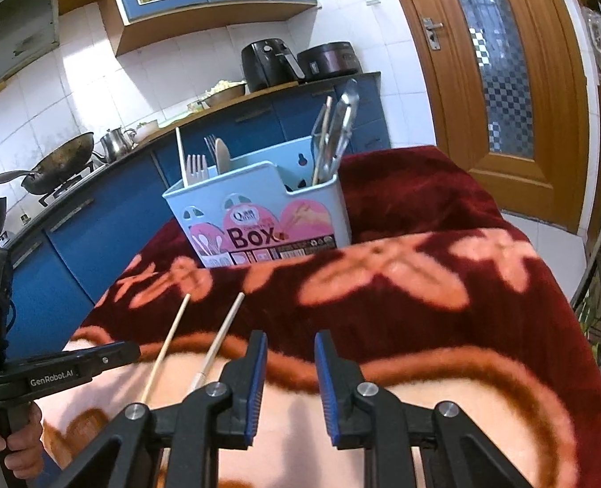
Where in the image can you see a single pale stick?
[181, 155]

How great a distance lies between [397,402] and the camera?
6.8cm

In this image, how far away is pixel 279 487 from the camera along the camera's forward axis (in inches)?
3.92

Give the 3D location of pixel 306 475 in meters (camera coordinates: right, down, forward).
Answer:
(0.005, 0.119, 0.103)

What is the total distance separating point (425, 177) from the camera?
1.125 feet

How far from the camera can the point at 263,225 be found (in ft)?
0.891

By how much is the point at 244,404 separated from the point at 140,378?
7.50 inches

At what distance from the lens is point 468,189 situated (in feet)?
0.929

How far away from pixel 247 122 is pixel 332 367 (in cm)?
90.8

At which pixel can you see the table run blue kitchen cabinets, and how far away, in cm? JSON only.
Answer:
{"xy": [80, 236], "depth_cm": 55.6}

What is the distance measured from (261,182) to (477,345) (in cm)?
21.9

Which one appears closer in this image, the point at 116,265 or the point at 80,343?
the point at 80,343

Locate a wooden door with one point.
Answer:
[500, 72]

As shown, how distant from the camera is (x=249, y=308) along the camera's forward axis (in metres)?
0.233

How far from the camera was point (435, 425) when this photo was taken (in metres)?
0.060

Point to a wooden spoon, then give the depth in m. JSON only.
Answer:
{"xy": [222, 155], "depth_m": 0.282}

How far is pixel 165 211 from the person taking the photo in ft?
2.375

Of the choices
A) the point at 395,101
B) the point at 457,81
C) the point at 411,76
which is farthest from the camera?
the point at 395,101

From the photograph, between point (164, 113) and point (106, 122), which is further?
point (164, 113)

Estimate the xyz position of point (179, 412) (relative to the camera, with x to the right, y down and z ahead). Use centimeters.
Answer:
(-3.4, 4.7, 6.1)

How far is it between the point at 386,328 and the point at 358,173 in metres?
0.314
